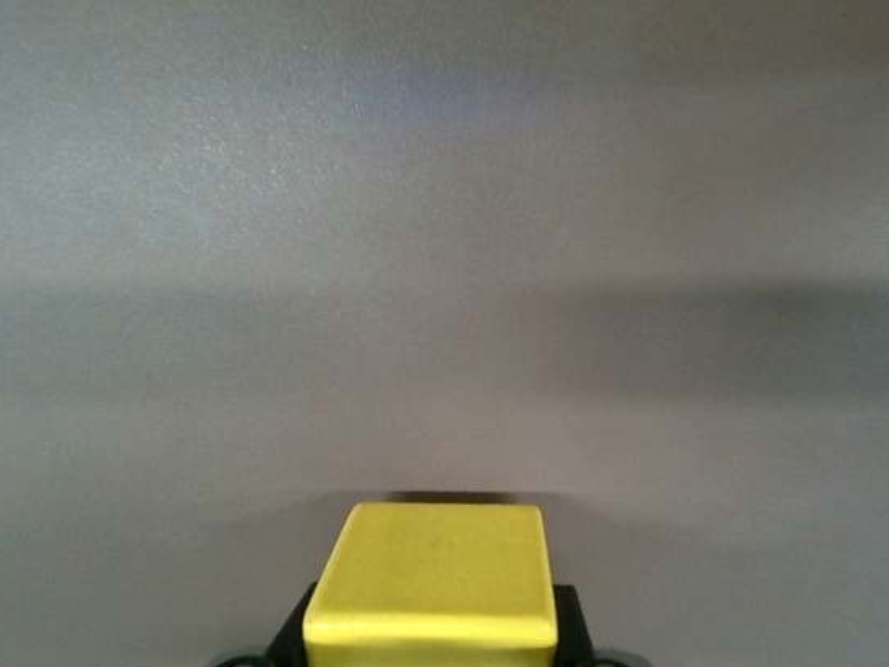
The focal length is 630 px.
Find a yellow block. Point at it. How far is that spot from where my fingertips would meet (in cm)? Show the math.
Where the fingertips would meet: at (446, 620), depth ≈ 16.4 cm
Yellow block: at (430, 617), depth ≈ 12.7 cm
Forward = object depth - fingertip depth = 12.7 - 16.4 = -3.7 cm
Right of the fingertips ≈ -0.1 cm
Down from the fingertips ≈ -1.4 cm
Distance = √(forward² + right² + down²) = √((-3.7)² + (-0.1)² + (-1.4)²) = 4.0 cm
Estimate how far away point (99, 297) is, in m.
0.169
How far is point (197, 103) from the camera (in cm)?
15.7
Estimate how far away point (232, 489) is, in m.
0.182
